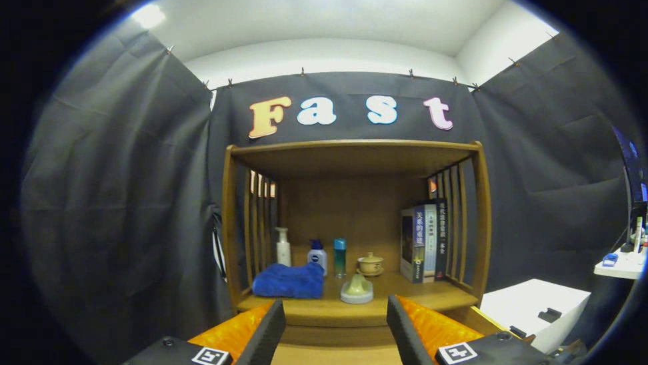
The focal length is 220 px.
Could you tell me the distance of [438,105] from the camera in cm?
143.9

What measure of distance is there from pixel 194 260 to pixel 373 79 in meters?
1.919

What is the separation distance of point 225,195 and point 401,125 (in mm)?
1287

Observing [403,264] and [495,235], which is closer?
[403,264]

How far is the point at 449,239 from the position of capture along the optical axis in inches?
21.65

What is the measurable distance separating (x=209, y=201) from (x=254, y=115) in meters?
0.774

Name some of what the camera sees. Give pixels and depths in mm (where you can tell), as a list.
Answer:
- white pump bottle [283,246]: 691 mm
- folded blue cloth [289,281]: 468 mm
- teal bottle [339,256]: 673 mm
- wooden cabinet [352,165]: 621 mm
- small lidded ceramic cup [370,264]: 651 mm
- white desk [623,263]

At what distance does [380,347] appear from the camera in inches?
13.26

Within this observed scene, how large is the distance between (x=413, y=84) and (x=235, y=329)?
1933 mm

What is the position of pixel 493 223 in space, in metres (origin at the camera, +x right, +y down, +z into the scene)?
(1.140, 0.270, 1.128)

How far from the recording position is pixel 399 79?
155.5cm

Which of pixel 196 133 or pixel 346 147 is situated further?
pixel 196 133

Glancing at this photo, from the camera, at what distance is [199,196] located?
1.173 metres

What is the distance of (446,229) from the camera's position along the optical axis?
1.832 ft

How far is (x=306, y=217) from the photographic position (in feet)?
2.615

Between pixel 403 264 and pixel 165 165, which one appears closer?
pixel 403 264

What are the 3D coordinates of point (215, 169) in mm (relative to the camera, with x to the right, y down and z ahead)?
(-715, -119, 1326)

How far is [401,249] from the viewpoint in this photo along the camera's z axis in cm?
71.6
